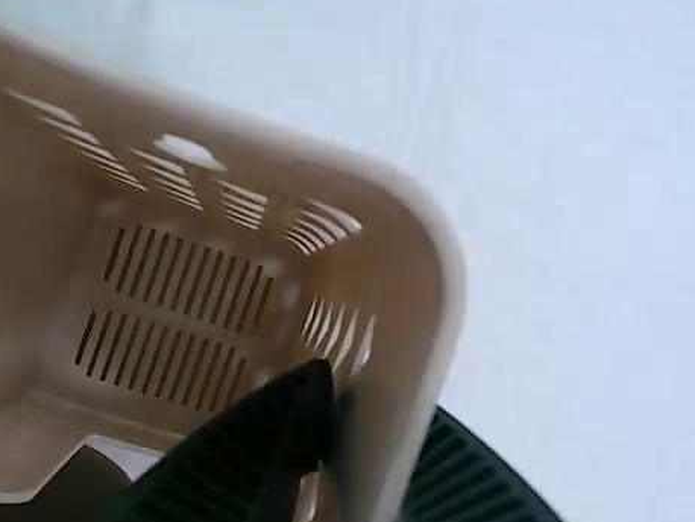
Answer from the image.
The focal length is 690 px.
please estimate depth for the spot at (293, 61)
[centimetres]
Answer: 22.9 cm
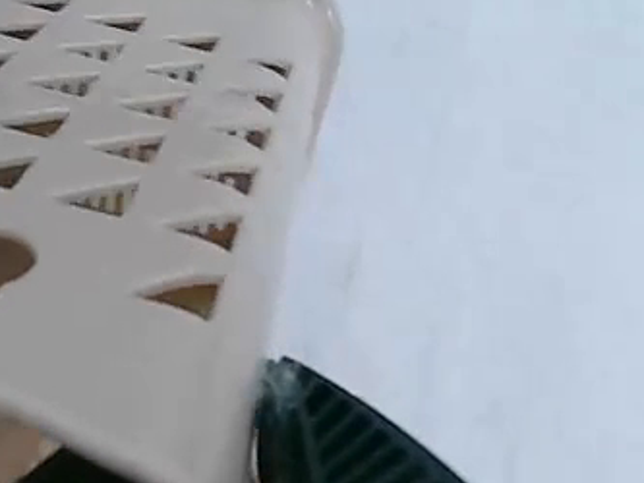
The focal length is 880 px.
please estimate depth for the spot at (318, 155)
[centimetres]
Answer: 26.7 cm
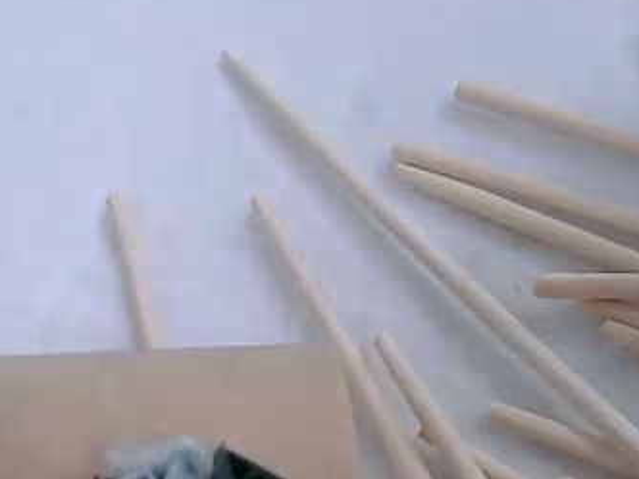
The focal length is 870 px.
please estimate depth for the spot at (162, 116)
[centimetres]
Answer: 20.6 cm
